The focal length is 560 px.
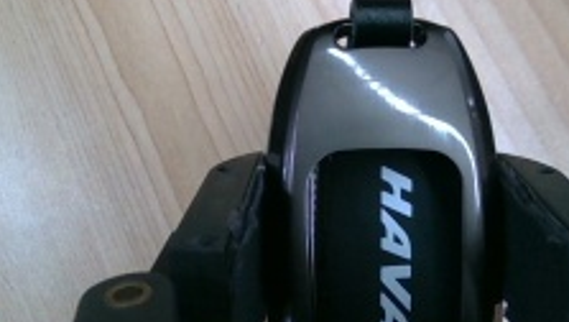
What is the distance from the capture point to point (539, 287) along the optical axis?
0.073m

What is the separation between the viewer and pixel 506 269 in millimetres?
84

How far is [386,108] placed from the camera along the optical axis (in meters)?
0.083

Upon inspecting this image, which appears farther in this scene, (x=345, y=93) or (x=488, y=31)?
(x=488, y=31)

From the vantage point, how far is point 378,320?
0.084 m

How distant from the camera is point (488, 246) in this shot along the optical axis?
0.082 metres

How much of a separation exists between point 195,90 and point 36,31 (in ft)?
0.192

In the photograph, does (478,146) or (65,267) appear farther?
(65,267)

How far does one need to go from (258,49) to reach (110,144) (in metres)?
0.057

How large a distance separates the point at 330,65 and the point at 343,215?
0.023m

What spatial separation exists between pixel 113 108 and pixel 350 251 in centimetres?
12.6

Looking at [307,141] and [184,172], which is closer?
[307,141]

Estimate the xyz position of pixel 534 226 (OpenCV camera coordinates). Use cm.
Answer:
(3.5, 0.9, 7.5)

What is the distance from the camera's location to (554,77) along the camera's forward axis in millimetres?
172

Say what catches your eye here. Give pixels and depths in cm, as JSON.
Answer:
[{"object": "glossy black car key fob", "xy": [386, 256], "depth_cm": 8.3}]

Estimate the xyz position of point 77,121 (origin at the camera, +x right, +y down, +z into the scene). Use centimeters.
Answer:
(-6.7, -1.3, 18.7)

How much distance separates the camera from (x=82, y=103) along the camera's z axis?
0.188 meters

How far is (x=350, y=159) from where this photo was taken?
8.3 cm
